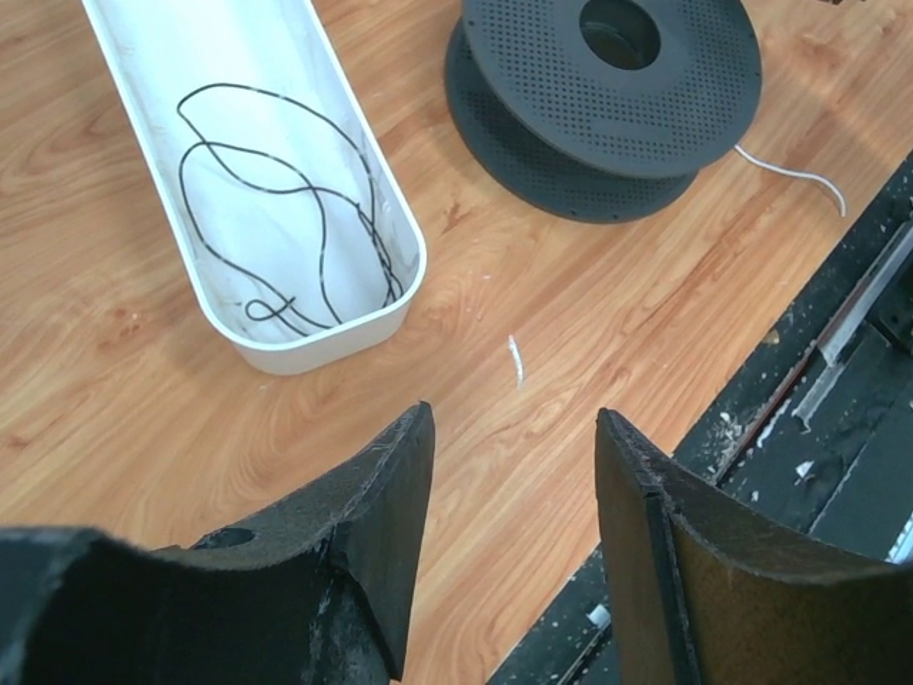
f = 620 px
- fingertip-to-small white scrap at pixel (515, 356) distance: 23 centimetres
